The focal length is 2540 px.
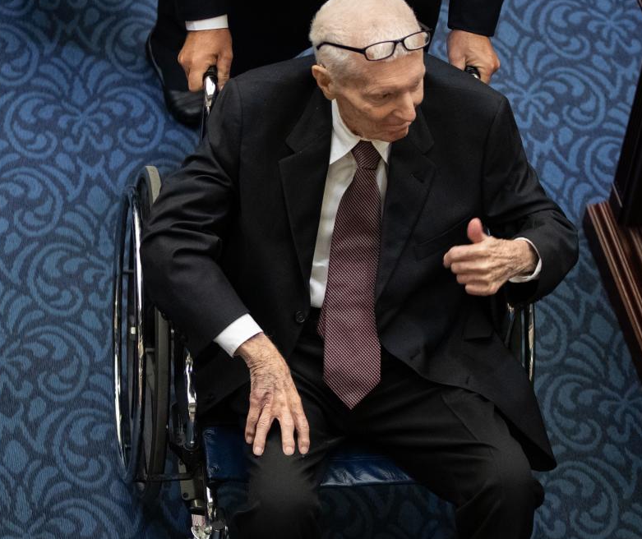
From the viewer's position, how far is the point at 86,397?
6549 millimetres

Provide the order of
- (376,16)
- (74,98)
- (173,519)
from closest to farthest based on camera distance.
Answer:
(376,16)
(173,519)
(74,98)

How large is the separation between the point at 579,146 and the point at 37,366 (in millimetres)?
2003

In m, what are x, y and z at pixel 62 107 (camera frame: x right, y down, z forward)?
(-0.78, -0.49, 7.64)

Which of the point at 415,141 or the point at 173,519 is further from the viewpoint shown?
the point at 173,519

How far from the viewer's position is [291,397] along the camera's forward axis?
4885 mm

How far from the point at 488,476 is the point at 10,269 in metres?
2.31

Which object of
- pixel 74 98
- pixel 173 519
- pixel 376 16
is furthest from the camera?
pixel 74 98

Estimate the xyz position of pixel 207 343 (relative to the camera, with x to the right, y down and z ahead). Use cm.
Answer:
(-22, 14, 495)

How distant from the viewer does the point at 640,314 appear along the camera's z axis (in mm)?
6877

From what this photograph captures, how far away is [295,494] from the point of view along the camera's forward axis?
5.00 meters

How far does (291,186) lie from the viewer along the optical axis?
200 inches

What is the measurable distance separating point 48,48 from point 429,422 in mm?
3086

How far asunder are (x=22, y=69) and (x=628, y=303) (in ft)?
6.76

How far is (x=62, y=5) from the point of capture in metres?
8.10

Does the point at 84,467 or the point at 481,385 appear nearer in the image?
the point at 481,385

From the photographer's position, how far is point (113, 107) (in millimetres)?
7686

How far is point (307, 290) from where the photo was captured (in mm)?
5164

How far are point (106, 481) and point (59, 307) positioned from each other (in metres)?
0.72

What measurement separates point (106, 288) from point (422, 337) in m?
1.89

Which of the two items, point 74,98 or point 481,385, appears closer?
point 481,385

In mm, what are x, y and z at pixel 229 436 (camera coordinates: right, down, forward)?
(-190, 349, 5290)

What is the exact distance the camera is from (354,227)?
5.16 meters
